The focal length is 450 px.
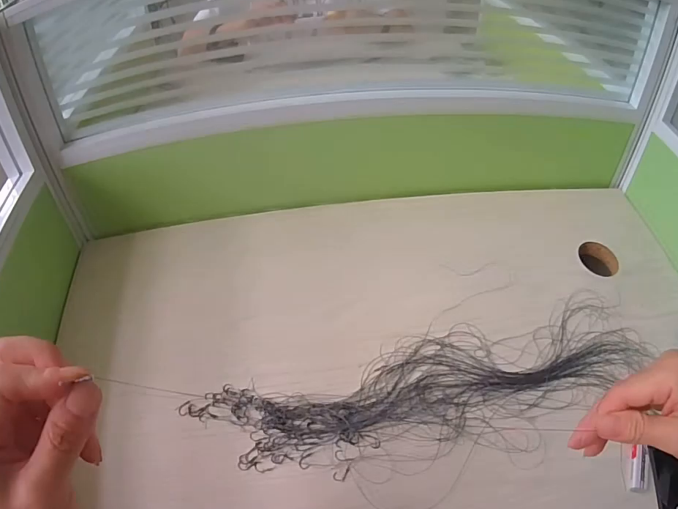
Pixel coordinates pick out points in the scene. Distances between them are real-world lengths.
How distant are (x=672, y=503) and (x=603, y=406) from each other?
0.367 ft

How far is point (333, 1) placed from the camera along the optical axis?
987 mm

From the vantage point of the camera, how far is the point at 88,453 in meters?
0.164

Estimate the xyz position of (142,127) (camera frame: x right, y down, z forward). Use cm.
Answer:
(-23.9, -16.1, 50.0)

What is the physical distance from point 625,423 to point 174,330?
413 millimetres

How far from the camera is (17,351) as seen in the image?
155mm

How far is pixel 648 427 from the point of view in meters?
0.193

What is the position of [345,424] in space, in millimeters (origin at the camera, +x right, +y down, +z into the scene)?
(5, 148, 376)

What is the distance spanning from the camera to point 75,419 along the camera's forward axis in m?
0.147

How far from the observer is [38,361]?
156 millimetres

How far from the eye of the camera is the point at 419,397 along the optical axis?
1.286 ft

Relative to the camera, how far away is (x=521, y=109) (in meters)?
0.538

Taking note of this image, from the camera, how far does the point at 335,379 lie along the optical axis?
407 millimetres

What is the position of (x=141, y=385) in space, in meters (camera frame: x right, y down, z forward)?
(-0.199, 0.125, 0.406)
